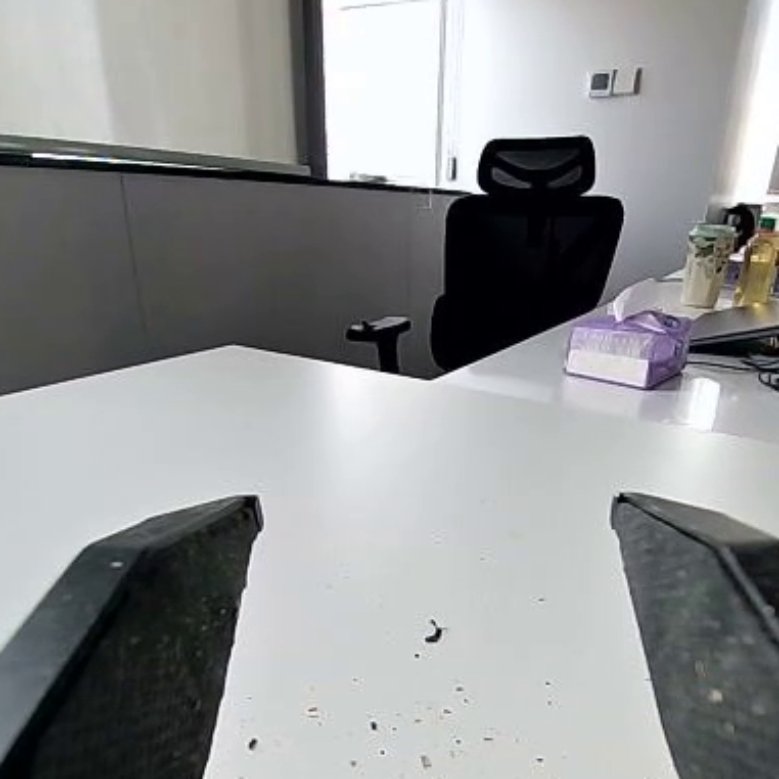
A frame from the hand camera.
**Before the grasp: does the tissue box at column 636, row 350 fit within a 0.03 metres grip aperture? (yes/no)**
no

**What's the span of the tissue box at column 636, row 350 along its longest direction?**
129 millimetres

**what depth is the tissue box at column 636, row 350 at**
637 millimetres

